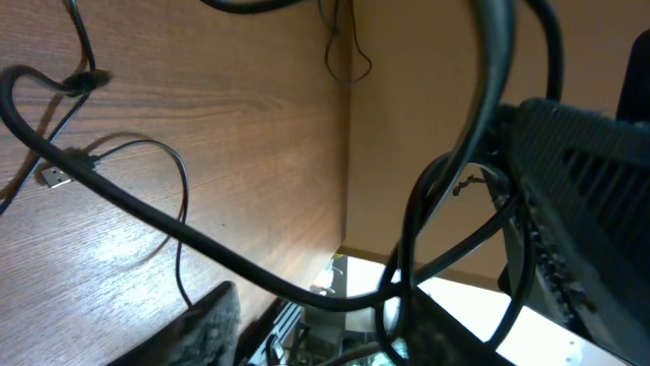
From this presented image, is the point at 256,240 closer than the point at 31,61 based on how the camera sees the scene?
No

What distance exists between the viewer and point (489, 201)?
74.7 cm

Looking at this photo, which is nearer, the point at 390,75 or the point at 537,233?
the point at 537,233

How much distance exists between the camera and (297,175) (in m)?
0.579

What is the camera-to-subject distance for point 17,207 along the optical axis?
0.201 meters

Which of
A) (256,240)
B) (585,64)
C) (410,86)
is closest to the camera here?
(256,240)

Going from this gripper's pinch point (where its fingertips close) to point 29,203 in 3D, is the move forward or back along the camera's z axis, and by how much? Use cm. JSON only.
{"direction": "forward", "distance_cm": 11.2}

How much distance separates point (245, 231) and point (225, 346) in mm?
372

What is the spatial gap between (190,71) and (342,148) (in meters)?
0.523

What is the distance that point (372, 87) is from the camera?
2.682ft

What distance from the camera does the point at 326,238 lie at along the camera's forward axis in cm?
77.1

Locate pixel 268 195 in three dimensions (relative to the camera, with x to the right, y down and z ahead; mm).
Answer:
(-85, 18, 493)

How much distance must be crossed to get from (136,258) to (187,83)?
0.168 metres

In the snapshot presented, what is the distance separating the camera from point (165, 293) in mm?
321

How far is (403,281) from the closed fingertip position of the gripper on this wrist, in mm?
24

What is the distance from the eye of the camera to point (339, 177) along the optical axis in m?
0.812

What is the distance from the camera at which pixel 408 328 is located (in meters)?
0.089

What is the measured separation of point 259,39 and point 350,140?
47.5 centimetres

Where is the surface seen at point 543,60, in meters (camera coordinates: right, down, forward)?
(0.436, -0.246, 0.652)

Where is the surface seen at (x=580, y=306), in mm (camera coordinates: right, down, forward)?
(75, 36, 97)

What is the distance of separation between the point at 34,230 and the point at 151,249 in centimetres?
9.9

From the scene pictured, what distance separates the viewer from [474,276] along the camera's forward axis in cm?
79.5

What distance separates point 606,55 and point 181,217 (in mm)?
768

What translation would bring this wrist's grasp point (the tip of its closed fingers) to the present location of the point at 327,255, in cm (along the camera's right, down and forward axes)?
(0.5, 13.9, 69.9)

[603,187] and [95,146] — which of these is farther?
[95,146]

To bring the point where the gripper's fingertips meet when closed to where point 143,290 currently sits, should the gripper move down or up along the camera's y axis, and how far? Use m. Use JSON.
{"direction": "down", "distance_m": 0.063}

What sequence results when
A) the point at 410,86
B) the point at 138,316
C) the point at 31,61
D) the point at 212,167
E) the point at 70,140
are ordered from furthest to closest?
the point at 410,86 → the point at 212,167 → the point at 138,316 → the point at 70,140 → the point at 31,61
